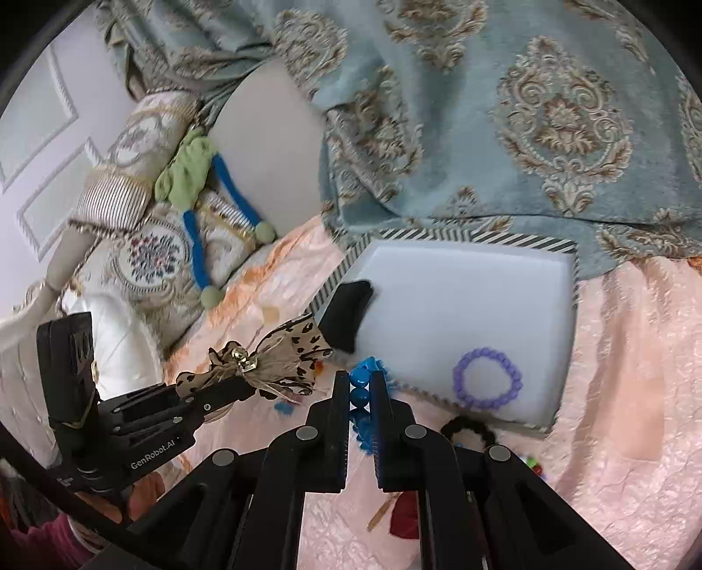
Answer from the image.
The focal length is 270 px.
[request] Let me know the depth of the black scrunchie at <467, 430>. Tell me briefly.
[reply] Somewhere near 0.209m.
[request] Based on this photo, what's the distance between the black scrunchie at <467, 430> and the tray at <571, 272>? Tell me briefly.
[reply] 0.218m
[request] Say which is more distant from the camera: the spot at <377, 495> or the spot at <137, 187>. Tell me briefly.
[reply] The spot at <137, 187> is further away.
